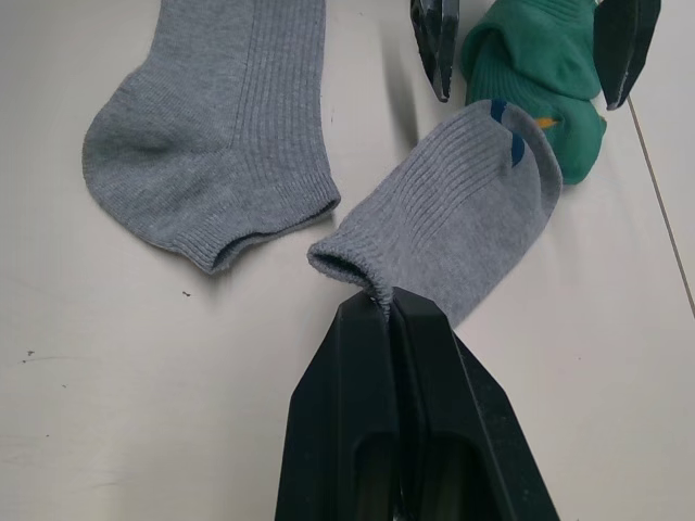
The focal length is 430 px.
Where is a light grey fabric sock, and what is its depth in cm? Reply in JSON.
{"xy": [203, 154], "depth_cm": 17.1}
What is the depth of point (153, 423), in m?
0.141
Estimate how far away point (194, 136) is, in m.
0.172
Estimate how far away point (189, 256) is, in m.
0.149
